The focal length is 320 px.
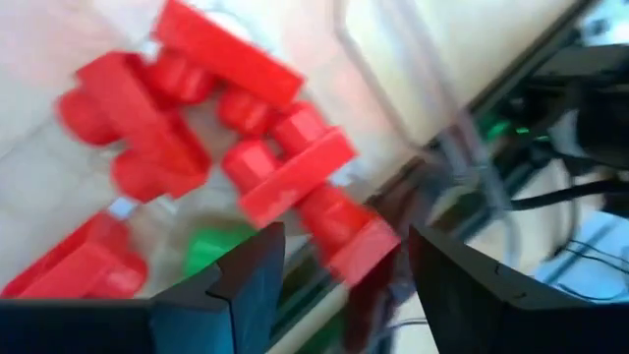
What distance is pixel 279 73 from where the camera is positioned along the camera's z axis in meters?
0.142

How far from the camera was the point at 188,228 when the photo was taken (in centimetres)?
18.9

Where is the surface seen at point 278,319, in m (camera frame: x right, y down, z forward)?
(-0.025, 0.090, 0.203)

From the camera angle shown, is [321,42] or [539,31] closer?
[321,42]

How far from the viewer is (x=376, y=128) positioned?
20.7 centimetres

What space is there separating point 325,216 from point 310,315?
102mm

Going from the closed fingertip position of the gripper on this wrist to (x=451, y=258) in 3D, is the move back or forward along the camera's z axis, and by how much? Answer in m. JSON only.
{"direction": "back", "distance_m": 0.032}

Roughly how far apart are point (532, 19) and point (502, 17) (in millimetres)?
25

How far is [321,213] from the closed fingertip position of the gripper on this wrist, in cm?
4.4

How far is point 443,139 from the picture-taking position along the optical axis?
220 mm

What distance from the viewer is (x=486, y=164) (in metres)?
0.221

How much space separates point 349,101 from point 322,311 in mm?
144

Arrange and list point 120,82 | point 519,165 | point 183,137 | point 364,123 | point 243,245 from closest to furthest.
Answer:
point 243,245
point 120,82
point 183,137
point 364,123
point 519,165

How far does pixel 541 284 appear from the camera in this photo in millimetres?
64

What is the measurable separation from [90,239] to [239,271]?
0.375 ft

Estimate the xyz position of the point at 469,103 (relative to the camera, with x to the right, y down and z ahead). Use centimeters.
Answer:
(10.6, -5.2, 22.1)

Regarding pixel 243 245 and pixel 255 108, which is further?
pixel 255 108

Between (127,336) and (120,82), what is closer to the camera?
(127,336)

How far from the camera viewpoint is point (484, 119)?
21.0cm

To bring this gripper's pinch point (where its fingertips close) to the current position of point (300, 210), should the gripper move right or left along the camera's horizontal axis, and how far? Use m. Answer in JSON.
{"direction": "left", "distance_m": 0.020}

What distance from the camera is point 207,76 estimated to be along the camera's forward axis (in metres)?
0.142

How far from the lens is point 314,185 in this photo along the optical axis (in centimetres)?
16.2

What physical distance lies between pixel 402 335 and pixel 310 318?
0.087 meters

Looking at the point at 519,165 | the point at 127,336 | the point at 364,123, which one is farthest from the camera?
the point at 519,165

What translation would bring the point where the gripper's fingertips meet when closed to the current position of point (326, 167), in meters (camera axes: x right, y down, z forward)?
(-0.006, -0.024, 0.052)

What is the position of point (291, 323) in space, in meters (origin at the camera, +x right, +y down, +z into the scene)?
(-0.017, 0.095, 0.208)

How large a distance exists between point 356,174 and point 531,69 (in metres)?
0.125
